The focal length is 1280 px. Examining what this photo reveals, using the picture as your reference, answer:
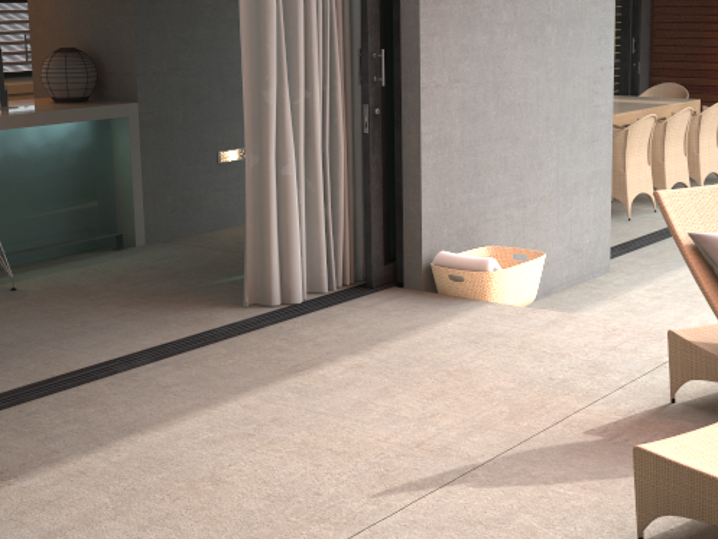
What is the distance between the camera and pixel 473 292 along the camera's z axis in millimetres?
6706

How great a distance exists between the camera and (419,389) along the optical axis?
17.1ft

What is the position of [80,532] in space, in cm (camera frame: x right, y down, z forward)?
(-83, 79, 392)

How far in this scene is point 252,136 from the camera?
641 cm

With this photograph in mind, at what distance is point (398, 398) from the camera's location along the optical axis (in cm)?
509

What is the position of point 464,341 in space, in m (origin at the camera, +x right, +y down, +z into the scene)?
(0.49, 0.33, 5.88)

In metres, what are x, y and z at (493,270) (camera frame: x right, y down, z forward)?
(0.71, 0.01, 6.70)

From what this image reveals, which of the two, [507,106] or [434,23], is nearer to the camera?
[434,23]

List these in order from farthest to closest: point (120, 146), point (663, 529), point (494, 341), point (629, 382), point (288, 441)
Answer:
1. point (120, 146)
2. point (494, 341)
3. point (629, 382)
4. point (288, 441)
5. point (663, 529)

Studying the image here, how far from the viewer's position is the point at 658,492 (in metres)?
3.60

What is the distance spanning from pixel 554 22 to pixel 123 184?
286 cm

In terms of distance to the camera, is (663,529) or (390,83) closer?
(663,529)

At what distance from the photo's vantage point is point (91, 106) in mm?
7800

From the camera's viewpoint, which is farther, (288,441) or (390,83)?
(390,83)

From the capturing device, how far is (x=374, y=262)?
22.5 feet

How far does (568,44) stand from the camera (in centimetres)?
783

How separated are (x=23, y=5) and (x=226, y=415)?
264 inches

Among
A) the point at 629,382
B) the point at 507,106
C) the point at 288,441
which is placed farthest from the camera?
the point at 507,106

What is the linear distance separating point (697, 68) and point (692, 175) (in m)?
8.02

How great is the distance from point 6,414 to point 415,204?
259cm

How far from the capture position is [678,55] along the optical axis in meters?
19.1

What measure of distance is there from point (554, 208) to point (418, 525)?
170 inches

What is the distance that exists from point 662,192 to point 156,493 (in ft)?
7.19
